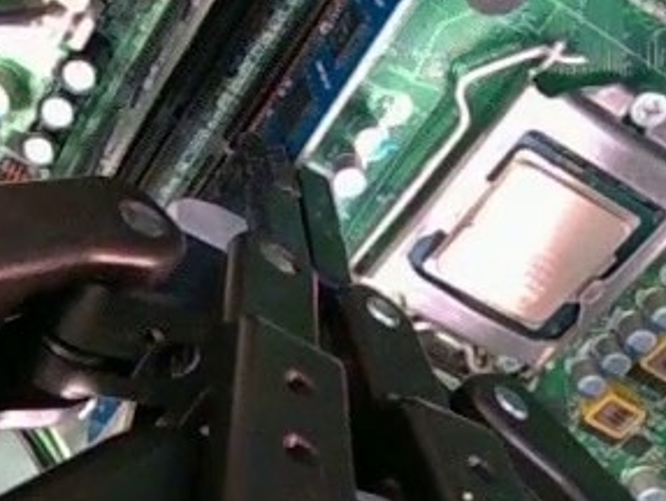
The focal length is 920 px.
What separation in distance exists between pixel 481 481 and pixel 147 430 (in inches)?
1.35

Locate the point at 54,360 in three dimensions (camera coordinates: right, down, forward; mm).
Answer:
(-34, 13, 109)

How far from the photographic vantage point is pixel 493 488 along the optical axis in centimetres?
9.5

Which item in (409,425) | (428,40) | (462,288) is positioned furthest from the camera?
(462,288)

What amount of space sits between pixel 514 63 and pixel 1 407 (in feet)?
0.37

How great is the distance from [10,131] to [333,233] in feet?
0.23

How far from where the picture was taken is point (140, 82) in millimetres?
163

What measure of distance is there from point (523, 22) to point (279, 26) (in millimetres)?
44

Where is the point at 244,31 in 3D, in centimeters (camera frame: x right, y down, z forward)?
(-1.6, -4.0, 16.9)

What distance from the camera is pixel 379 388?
11.4 centimetres

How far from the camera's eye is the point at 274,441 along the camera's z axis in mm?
85

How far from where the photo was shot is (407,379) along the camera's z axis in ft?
0.39

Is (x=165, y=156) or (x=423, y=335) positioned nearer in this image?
(x=165, y=156)

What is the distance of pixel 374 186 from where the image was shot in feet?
0.62

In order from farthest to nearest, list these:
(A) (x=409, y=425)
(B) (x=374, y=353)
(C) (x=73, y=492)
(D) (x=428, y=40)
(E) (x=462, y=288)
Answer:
(E) (x=462, y=288)
(D) (x=428, y=40)
(B) (x=374, y=353)
(A) (x=409, y=425)
(C) (x=73, y=492)

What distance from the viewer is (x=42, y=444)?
0.23m

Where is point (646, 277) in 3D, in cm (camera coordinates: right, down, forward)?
(6.4, 0.5, 19.9)

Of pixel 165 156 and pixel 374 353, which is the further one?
pixel 165 156

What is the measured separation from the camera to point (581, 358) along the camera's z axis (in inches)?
8.26

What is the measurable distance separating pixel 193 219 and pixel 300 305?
0.03 metres

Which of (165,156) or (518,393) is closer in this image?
(518,393)

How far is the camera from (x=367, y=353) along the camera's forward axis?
121 mm

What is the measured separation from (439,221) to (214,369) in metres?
0.10
